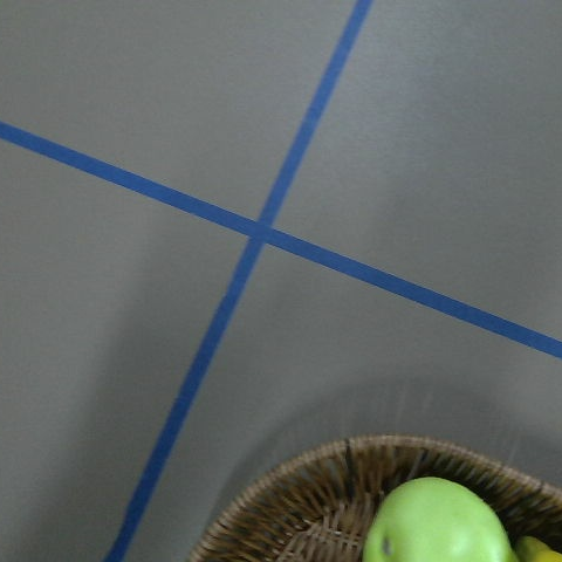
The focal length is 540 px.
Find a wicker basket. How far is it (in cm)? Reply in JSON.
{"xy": [309, 512], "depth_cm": 28.8}
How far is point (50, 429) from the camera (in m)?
0.31
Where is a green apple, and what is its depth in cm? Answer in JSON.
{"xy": [431, 520], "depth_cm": 24.7}
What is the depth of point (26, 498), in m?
0.30
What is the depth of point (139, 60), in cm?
33.7
